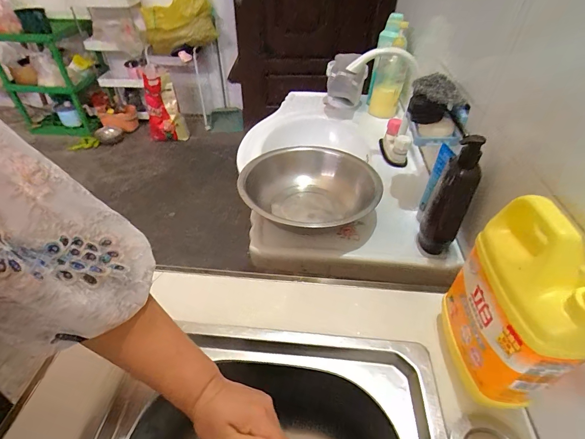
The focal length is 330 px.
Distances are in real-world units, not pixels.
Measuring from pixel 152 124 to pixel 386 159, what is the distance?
6.736 ft

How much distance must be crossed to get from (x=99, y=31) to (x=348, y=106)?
6.592ft

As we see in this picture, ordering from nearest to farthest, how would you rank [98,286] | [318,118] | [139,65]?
[98,286]
[318,118]
[139,65]

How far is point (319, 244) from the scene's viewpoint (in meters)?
0.61

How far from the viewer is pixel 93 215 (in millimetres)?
334

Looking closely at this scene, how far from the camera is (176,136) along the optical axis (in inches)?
92.16

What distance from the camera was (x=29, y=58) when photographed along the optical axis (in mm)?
2116

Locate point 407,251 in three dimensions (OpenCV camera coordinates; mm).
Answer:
(214, 60, 608)

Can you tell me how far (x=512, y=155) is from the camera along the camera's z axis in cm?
48.8

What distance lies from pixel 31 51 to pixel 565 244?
111.35 inches

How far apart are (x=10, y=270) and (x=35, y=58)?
266.0 cm

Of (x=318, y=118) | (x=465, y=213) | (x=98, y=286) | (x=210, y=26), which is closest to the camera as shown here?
(x=98, y=286)

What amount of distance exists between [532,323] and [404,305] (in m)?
0.22

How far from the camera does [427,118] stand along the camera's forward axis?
0.62 meters

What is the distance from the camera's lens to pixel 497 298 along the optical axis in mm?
333

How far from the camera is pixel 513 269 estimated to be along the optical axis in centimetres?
31.7

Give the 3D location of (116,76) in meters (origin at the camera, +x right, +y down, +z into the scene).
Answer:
(-1.331, -1.079, 2.462)

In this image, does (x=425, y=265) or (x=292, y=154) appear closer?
(x=425, y=265)

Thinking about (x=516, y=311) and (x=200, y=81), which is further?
(x=200, y=81)

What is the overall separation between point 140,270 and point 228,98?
245.8cm

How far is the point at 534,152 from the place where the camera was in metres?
0.45

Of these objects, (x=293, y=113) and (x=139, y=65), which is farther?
(x=139, y=65)

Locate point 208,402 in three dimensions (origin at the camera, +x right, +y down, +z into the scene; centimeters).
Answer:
(-8.5, 18.5, 33.1)
